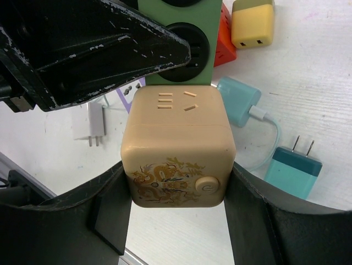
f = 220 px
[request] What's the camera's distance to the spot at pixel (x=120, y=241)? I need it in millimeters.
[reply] Somewhere near 110 mm.
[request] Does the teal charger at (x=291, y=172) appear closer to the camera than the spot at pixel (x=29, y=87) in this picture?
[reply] no
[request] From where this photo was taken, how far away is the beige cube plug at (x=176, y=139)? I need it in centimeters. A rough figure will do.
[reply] The depth is 10 cm.
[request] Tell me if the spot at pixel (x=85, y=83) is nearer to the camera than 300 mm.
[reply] yes
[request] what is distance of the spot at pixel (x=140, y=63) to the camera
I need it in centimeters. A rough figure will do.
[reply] It's roughly 12 cm from the lens.
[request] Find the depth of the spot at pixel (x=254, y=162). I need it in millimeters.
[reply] The spot at pixel (x=254, y=162) sits about 242 mm away.
